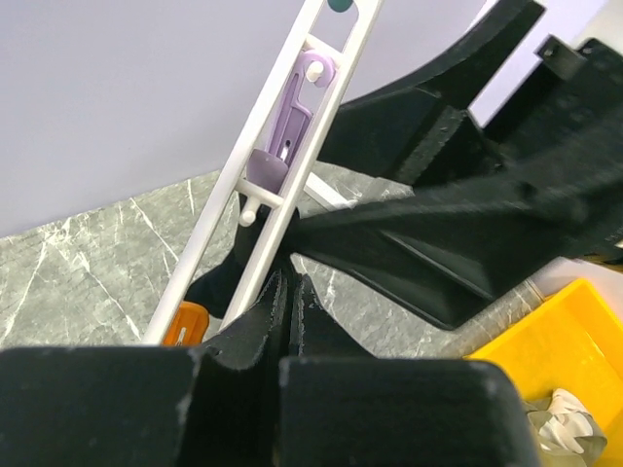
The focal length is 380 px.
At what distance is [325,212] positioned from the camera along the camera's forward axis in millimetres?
136

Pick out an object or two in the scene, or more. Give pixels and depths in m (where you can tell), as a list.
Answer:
- orange clip (185, 322)
- purple clip (292, 122): 0.124 m

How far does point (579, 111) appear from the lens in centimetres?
13.4

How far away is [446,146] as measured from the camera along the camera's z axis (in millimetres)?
183

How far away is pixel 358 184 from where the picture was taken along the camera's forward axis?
724 mm

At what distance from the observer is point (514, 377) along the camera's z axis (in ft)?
2.05

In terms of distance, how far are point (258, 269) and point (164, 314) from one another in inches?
1.11

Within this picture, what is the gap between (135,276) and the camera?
20.47 inches

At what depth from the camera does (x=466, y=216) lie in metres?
0.12

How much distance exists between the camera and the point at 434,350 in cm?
60.7

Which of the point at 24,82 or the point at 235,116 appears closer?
the point at 24,82

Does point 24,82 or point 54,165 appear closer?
point 24,82

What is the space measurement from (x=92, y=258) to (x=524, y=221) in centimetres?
53.7

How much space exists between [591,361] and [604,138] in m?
0.77

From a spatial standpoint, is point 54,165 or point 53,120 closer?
point 53,120

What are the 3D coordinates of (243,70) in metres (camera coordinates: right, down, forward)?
(-0.087, -0.218, 0.500)

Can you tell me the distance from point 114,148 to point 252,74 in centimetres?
20.5

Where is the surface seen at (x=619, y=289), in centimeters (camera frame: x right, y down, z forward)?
(55.0, 9.5, 67.0)
